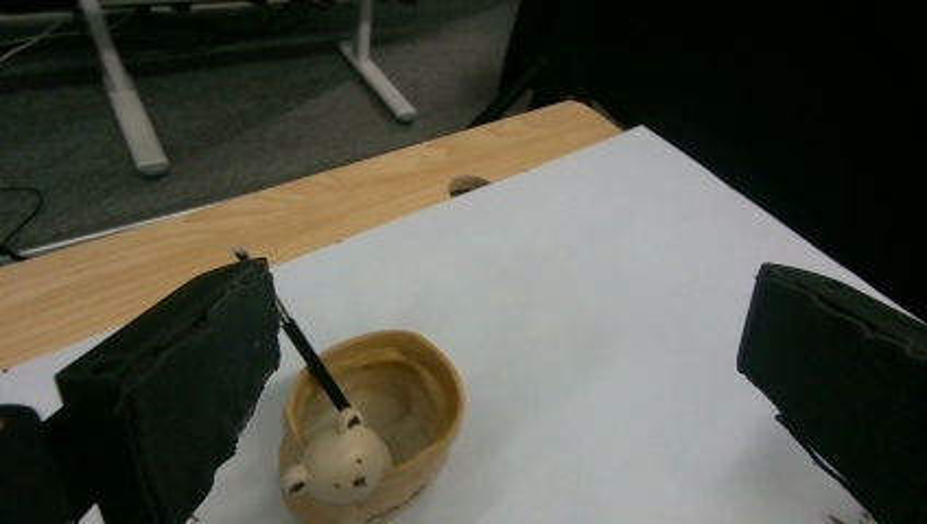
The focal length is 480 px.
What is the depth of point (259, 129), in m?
1.381
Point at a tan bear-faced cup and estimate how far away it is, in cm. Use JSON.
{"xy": [361, 453], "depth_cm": 16.6}
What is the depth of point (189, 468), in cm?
6.4
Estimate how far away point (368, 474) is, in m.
0.166
